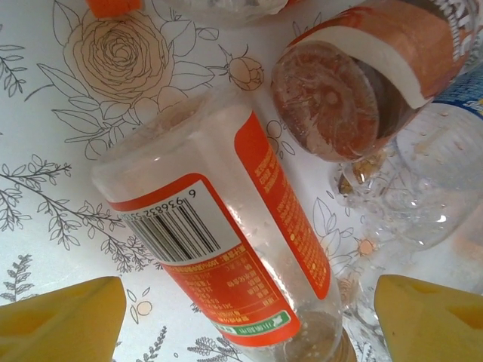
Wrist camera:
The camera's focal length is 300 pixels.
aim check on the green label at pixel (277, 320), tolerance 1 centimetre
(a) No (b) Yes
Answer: (a) No
